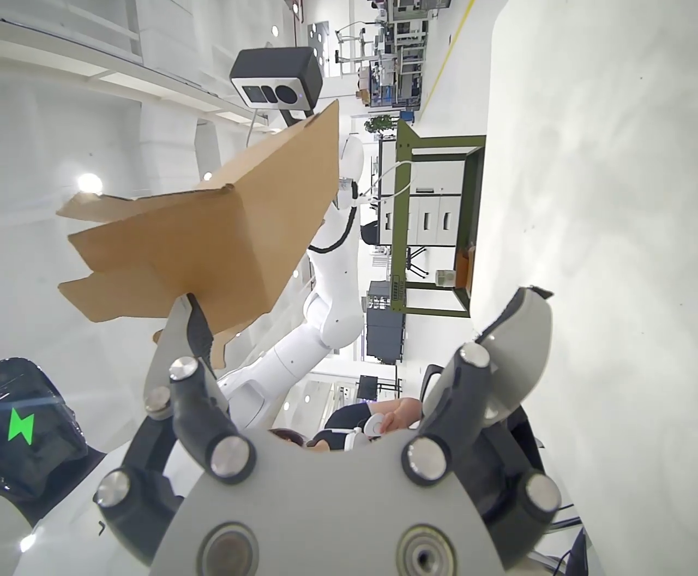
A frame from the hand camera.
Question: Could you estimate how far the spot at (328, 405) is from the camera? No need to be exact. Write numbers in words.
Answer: seventeen feet

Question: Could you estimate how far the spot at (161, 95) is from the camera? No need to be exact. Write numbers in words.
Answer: ten feet

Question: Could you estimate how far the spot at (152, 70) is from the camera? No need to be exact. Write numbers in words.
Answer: nine feet

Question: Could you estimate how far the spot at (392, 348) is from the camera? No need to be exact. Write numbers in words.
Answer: fifteen feet

